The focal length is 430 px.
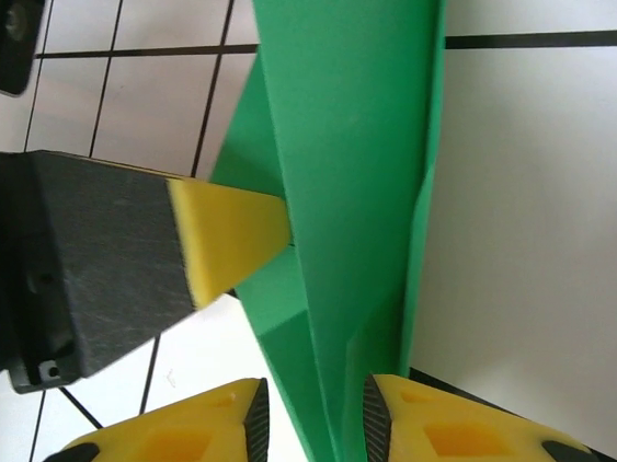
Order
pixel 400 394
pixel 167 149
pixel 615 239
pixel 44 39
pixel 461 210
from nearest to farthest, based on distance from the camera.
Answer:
pixel 400 394 → pixel 615 239 → pixel 461 210 → pixel 167 149 → pixel 44 39

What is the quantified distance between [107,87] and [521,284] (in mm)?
243

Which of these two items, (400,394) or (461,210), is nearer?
(400,394)

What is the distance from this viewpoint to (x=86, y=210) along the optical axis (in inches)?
4.26

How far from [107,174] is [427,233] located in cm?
9.0

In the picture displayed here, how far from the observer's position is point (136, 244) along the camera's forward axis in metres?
0.110

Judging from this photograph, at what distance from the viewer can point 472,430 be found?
0.227 feet

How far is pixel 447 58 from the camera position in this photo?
0.132m

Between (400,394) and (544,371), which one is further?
(544,371)

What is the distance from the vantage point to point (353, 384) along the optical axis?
11.9 cm

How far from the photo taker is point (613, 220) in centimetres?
10.3

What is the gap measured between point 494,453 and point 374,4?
0.322ft

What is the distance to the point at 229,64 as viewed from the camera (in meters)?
0.190

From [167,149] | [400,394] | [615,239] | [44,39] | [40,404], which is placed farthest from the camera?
[44,39]

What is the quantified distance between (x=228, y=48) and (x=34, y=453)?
27.4 cm

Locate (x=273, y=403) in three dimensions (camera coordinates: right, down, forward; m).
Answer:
(-0.013, 0.064, 0.159)

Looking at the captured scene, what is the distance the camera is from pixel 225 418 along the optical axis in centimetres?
7.1

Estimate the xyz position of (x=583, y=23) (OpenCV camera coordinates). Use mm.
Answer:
(70, -53, 111)

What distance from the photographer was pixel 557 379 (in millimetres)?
107

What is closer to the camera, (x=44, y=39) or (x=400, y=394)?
(x=400, y=394)

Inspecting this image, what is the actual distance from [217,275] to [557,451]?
0.083 m

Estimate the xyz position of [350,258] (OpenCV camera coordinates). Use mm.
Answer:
(11, 7, 112)

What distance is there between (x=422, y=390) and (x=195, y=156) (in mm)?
154
